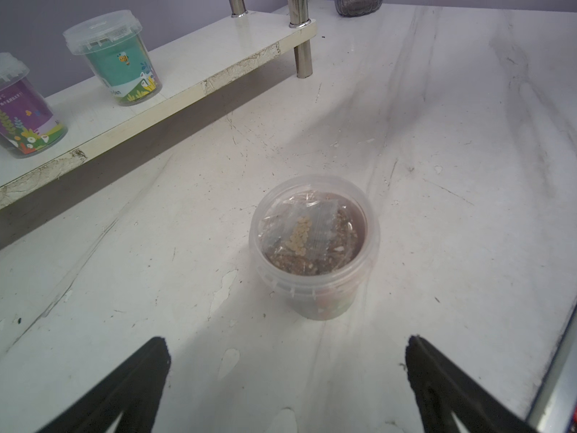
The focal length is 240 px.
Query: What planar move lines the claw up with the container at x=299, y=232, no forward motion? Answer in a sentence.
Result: The end effector points straight at the container at x=299, y=232 after shifting 0.005 meters right and 0.020 meters up.
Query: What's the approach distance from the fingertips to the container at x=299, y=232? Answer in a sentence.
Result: Looking down the gripper's axis, the fingertips are behind the container at x=299, y=232 by 0.051 meters.
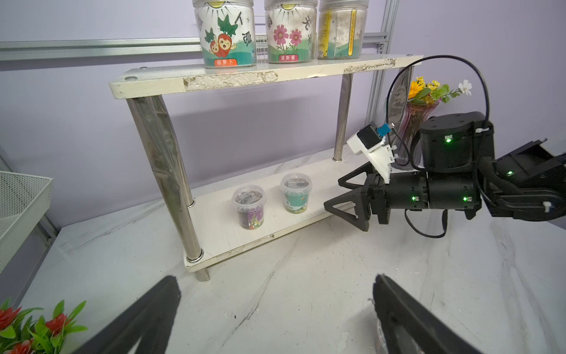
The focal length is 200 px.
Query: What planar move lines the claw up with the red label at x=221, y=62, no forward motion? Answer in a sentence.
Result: The end effector points straight at the red label at x=221, y=62 after shifting 0.080 meters left and 0.093 meters up.
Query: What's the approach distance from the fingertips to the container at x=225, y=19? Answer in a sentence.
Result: Looking down the gripper's axis, the fingertips are behind the container at x=225, y=19 by 0.251 meters.
